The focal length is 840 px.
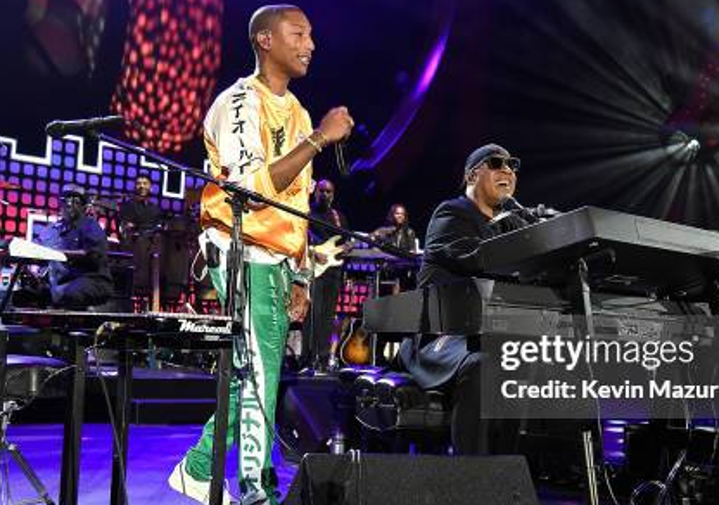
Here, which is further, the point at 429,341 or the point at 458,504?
the point at 429,341

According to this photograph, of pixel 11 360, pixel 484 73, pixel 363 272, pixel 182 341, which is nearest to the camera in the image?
pixel 182 341

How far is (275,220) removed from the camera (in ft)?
11.0

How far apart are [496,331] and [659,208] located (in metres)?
10.9

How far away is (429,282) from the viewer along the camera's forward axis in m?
3.65

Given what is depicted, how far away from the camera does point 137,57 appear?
1209 cm

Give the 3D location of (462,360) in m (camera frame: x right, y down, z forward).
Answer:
(0.40, 0.42, 3.31)

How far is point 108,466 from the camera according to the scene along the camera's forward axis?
4985 millimetres

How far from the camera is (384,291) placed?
1013 cm

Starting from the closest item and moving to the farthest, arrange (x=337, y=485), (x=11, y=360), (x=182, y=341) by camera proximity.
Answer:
1. (x=337, y=485)
2. (x=182, y=341)
3. (x=11, y=360)

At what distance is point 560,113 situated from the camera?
12908mm

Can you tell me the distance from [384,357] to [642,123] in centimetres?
846

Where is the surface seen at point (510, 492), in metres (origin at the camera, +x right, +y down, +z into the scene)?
(0.39, 0.61, 2.16)

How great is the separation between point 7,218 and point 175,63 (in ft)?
11.3

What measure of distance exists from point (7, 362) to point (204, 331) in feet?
3.39

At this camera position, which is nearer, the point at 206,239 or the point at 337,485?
the point at 337,485

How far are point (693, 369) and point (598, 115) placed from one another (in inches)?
393

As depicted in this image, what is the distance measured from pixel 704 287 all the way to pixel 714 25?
8.89 meters

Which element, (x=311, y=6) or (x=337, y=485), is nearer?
(x=337, y=485)

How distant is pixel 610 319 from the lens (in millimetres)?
2996

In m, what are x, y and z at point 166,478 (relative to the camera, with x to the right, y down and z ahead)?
(-1.04, 1.22, 4.62)

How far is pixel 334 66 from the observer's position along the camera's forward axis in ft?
43.5

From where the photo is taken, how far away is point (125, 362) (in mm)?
2912
